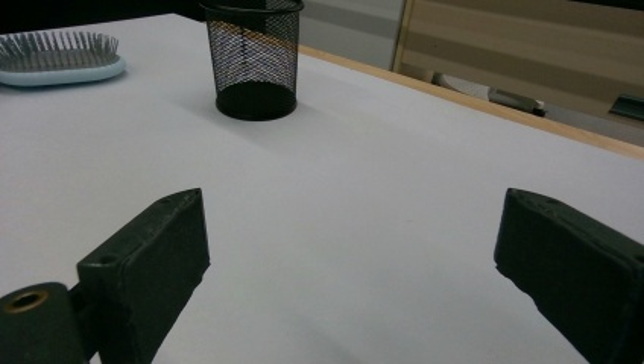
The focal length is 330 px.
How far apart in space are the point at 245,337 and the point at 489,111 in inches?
16.08

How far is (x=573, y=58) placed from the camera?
110.4 centimetres

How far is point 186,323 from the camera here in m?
0.15

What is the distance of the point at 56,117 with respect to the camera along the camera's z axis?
28.9 centimetres

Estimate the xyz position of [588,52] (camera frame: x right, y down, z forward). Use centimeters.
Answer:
(87.6, -42.4, 107.3)

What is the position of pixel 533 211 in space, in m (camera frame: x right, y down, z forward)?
(0.054, 0.008, 0.083)

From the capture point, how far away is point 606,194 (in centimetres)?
25.8

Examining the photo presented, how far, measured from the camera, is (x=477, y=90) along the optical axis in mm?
1774

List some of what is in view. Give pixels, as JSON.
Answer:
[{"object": "mesh cup", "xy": [252, 56]}]

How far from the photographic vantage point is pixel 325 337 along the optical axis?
0.15m

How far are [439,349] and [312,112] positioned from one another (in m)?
0.24

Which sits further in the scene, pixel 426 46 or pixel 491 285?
pixel 426 46

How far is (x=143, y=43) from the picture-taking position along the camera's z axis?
18.55 inches

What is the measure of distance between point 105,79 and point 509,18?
1287 millimetres

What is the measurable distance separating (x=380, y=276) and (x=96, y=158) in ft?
0.74

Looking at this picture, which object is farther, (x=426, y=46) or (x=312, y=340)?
(x=426, y=46)

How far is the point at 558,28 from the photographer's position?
1089mm

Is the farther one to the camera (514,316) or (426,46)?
(426,46)
